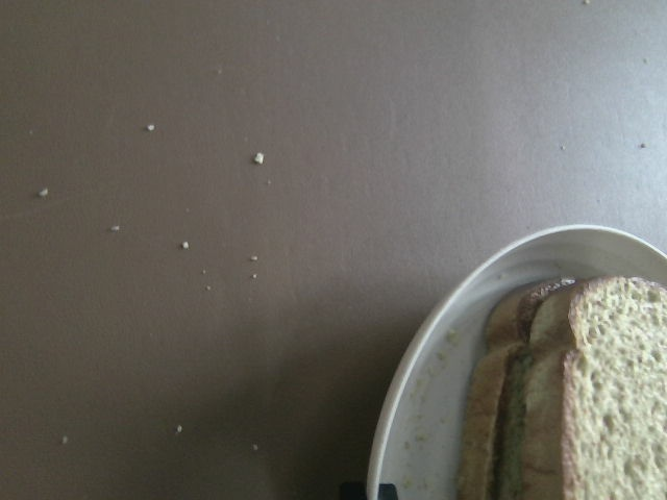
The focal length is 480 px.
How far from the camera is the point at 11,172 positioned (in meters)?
0.158

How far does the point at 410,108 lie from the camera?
0.218m

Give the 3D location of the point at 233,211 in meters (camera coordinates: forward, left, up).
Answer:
(0.182, 0.037, 0.015)

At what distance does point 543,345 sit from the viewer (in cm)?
15.1

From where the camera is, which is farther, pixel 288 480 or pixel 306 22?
pixel 306 22

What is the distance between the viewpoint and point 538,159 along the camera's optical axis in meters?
0.240

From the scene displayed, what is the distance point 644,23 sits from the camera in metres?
0.289

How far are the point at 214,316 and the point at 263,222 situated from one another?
0.040 metres

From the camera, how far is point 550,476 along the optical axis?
0.456 ft

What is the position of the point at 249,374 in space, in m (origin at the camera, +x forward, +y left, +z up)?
(0.173, 0.030, -0.044)

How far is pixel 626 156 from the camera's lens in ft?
0.864

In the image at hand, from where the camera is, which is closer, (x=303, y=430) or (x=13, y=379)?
(x=13, y=379)

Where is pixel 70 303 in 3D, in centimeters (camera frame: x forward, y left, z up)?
(15.7, 8.6, -1.7)

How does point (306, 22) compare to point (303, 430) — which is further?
point (306, 22)

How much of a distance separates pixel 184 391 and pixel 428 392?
0.274 ft

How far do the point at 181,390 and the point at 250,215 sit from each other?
0.220 feet

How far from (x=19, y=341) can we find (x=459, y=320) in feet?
0.477

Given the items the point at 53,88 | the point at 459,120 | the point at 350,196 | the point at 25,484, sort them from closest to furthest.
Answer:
1. the point at 25,484
2. the point at 53,88
3. the point at 350,196
4. the point at 459,120

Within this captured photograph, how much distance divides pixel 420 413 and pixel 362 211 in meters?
0.082

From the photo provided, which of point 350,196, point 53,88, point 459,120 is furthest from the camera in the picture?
point 459,120

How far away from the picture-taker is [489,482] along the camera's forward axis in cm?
15.1

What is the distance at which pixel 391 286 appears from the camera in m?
0.199

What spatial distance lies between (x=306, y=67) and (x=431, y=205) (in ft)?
0.261
